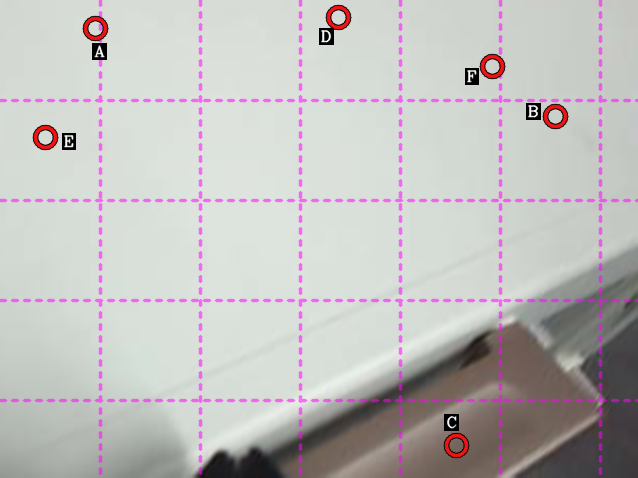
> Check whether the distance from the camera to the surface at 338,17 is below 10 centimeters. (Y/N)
N
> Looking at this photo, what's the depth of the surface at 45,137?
approx. 18.4 centimeters
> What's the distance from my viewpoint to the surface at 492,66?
approx. 25.6 centimeters
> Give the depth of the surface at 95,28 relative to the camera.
approx. 21.0 centimeters
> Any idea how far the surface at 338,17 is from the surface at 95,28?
approx. 6.6 centimeters
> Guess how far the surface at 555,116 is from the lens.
approx. 25.2 centimeters
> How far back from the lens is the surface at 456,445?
approx. 18.8 centimeters
